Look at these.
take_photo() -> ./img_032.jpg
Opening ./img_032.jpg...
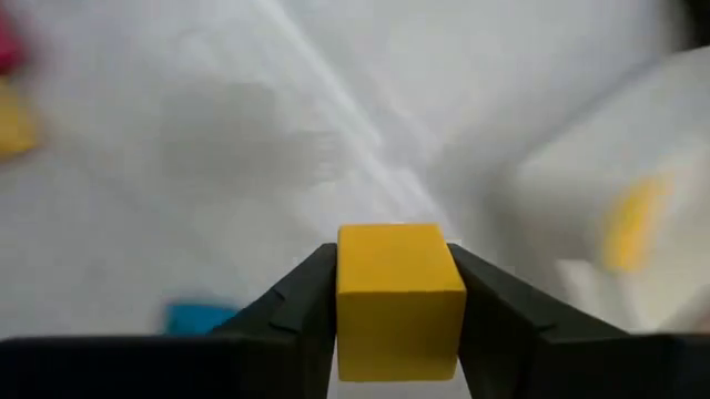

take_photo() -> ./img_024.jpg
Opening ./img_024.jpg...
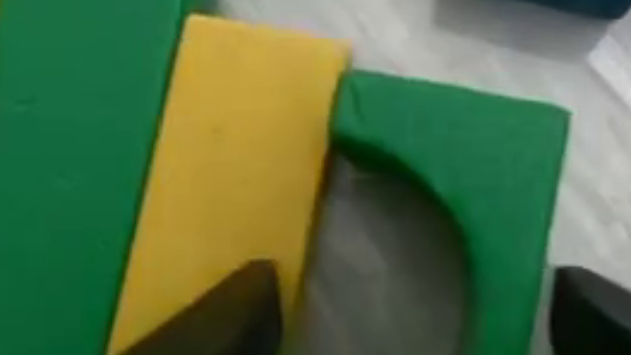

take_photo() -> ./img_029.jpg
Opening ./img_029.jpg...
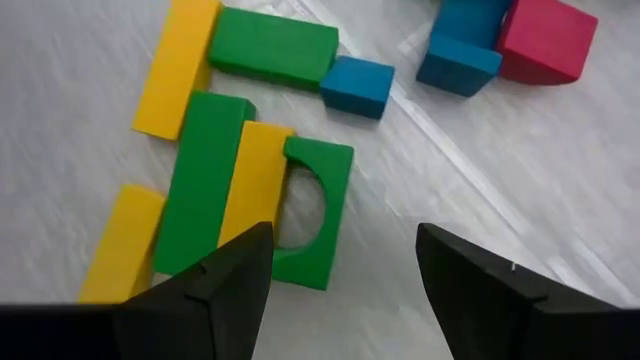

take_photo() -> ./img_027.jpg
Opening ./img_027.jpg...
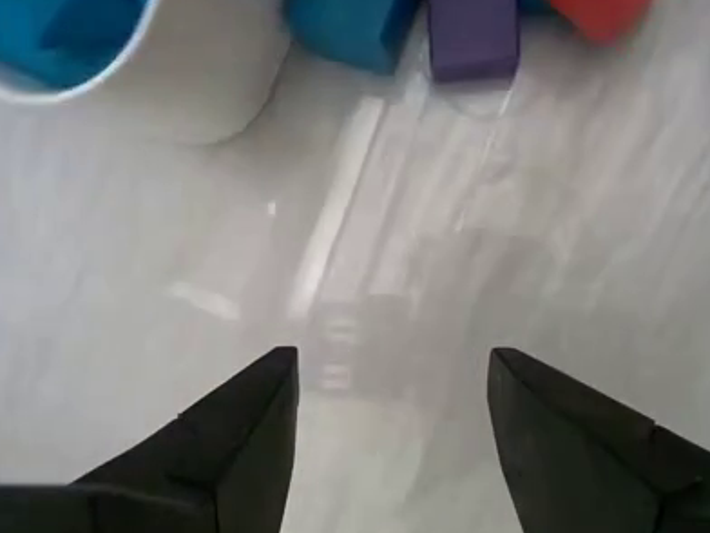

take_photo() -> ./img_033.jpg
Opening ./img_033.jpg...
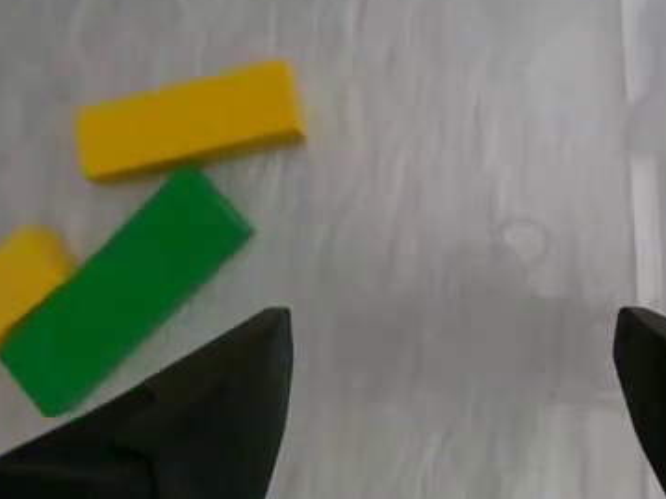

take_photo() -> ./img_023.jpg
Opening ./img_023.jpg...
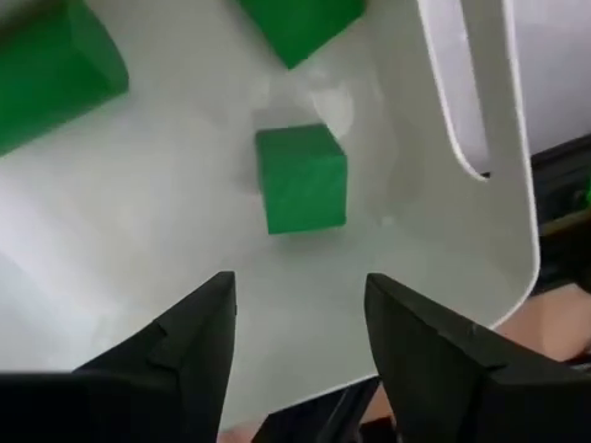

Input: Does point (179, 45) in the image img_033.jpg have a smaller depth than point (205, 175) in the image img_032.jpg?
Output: no
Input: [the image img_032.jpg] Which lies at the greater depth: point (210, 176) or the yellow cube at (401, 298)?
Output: point (210, 176)
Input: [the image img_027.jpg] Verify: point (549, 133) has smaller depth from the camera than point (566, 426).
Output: no
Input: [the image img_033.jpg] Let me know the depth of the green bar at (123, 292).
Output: approximately 0.207 m
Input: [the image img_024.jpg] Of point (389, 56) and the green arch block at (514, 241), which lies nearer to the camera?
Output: the green arch block at (514, 241)
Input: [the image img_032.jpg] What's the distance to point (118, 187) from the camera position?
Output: approximately 0.178 m
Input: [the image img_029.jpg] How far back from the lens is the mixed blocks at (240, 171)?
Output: approximately 0.154 m
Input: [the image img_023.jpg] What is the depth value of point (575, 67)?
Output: approximately 0.170 m
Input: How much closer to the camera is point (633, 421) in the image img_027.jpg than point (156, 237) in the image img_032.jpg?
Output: 0.111 m
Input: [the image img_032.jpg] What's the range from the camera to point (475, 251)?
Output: approximately 0.247 m
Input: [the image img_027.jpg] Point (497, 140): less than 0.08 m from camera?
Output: no
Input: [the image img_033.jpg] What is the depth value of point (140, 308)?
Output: approximately 0.205 m
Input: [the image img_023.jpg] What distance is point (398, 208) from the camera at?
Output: approximately 0.175 m
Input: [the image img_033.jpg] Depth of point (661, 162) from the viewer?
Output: approximately 0.186 m
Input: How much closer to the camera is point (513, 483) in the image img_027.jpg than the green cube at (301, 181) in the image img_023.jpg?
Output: 0.048 m
